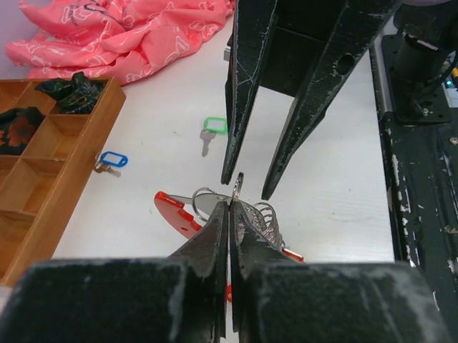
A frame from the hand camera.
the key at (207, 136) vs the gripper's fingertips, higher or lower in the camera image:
Higher
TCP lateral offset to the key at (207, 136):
1.4 in left
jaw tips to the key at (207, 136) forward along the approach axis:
9.6 in
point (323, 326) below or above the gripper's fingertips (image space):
Below
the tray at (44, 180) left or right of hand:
Left
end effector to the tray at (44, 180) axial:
7.5 in
